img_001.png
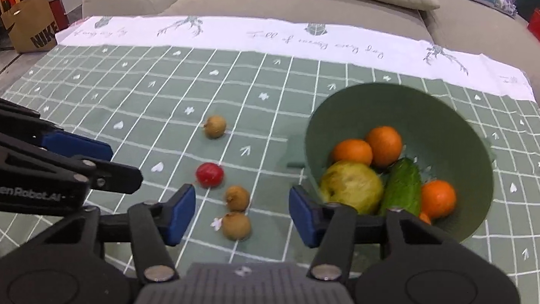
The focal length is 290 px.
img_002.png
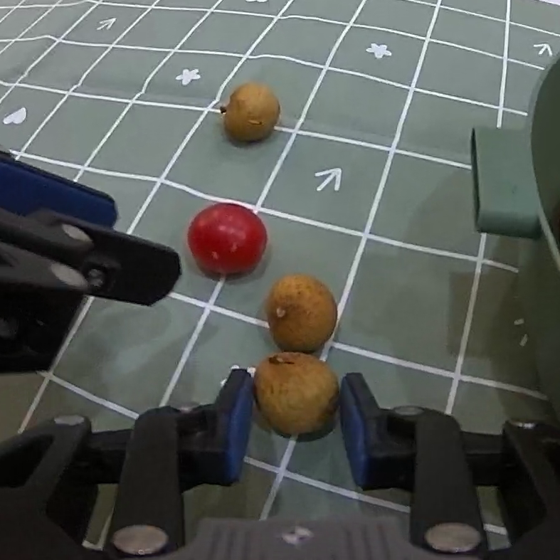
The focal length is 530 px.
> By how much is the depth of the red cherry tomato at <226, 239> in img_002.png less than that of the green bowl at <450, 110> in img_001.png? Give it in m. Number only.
0.062
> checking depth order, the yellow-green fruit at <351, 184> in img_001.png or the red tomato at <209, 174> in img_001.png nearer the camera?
yellow-green fruit
